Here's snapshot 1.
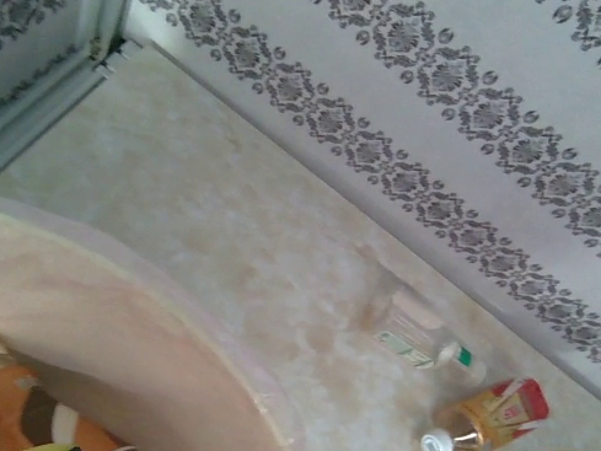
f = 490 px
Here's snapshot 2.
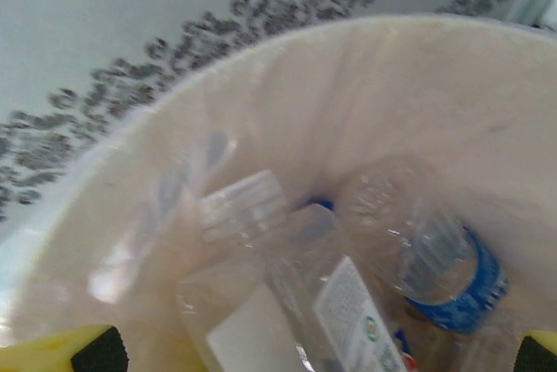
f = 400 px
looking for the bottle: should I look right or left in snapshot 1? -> right
